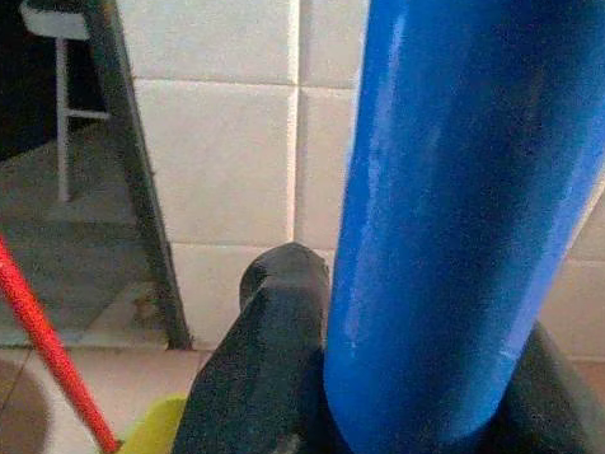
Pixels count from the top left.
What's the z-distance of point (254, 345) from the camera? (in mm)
Looks like 64 mm.
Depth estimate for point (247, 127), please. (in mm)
Roughly 544 mm from the viewpoint.
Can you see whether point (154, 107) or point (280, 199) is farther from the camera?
The farther one is point (280, 199).
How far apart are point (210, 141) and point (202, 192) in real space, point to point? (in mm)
It comes to 81 mm.
